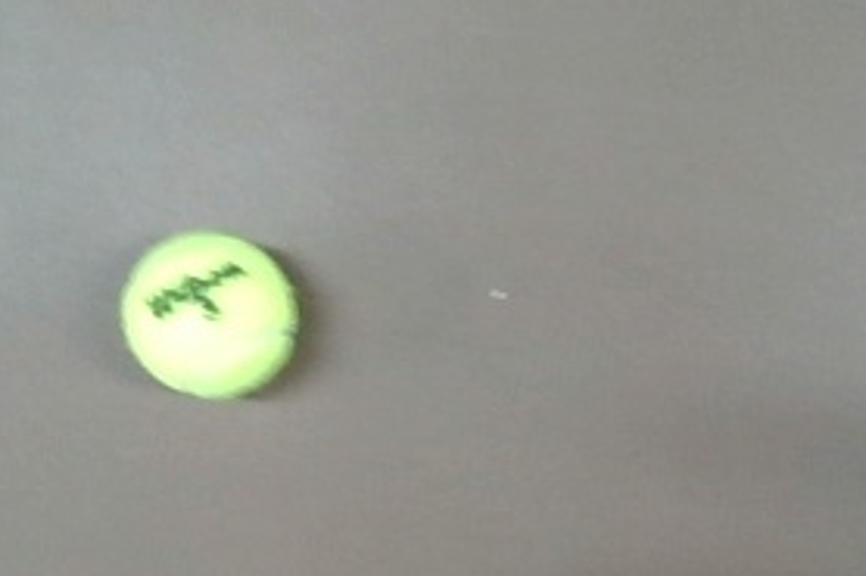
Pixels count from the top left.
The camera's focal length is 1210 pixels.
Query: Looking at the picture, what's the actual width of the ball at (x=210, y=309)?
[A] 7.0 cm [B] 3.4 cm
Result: [A] 7.0 cm
